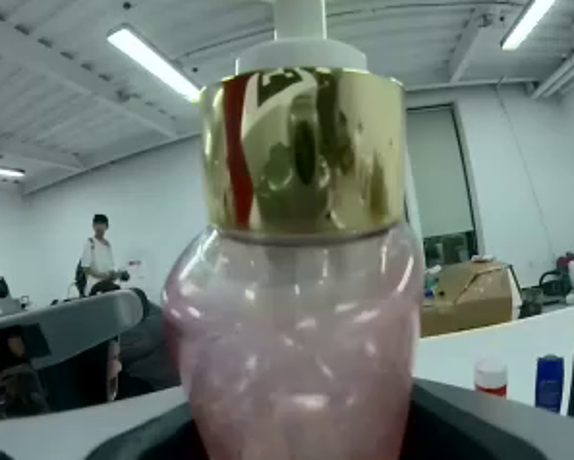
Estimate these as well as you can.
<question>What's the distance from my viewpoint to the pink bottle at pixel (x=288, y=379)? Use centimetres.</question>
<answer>5.6 cm</answer>
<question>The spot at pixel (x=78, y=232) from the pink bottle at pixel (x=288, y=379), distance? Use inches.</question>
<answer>231.4 in</answer>
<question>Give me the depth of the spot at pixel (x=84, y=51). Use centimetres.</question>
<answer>215.7 cm</answer>
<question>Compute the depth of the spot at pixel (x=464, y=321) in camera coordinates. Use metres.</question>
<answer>1.874 m</answer>
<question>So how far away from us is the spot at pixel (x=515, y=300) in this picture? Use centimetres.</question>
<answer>177.5 cm</answer>
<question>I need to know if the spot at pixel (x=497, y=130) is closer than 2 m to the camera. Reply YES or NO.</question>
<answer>NO</answer>
